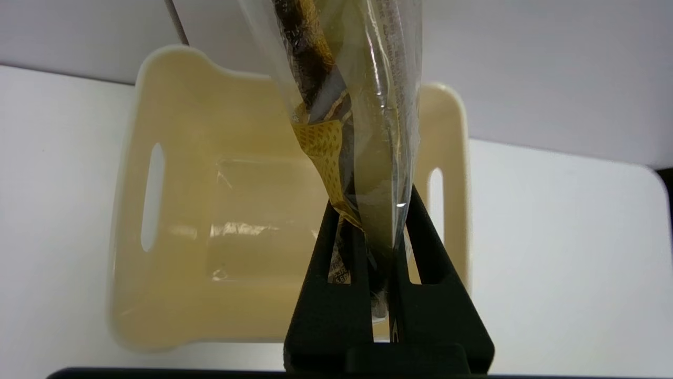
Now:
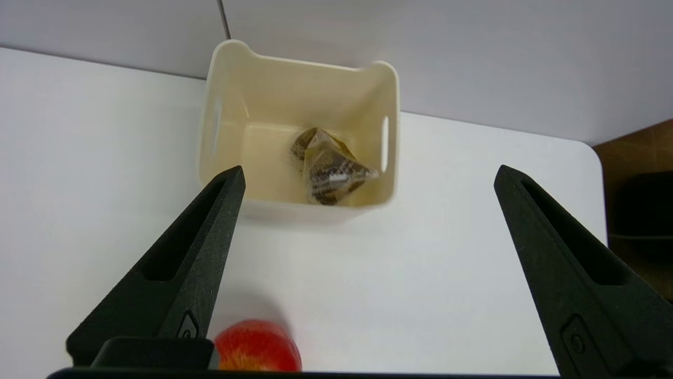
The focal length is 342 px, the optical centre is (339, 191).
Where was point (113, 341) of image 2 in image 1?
on the gripper
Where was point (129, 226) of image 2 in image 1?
[38, 312]
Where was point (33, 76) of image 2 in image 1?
out of view
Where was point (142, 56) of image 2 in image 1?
[49, 56]
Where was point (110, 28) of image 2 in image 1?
out of view
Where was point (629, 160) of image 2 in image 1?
hidden
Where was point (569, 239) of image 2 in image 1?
on the gripper
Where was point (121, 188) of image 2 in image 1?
[24, 255]
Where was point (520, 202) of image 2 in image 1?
on the gripper
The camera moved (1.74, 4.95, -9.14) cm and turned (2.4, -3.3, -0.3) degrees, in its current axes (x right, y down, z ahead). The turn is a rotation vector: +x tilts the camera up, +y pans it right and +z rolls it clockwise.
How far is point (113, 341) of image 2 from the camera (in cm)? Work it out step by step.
Match in image 1: it moves with the camera, so can't triangulate
Depth ≈ 5.8 cm
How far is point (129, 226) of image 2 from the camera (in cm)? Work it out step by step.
Match in image 1: (38, 312)
Lens distortion: small
With the camera's turn undone = (38, 312) rotated by (-2.4, 3.3, 0.3) degrees = (66, 321)
Shift in y = 321 - 226 = 95 px
Pixels from centre = 321 - 191 = 130 px
Depth = (focal length · move down - pixels from centre · move ahead) / shift = (342 · 4.95 - 130 · (-9.14)) / 95 = (1692.9 - (-1188.2)) / 95 = 2881.1 / 95 = 30.3 cm
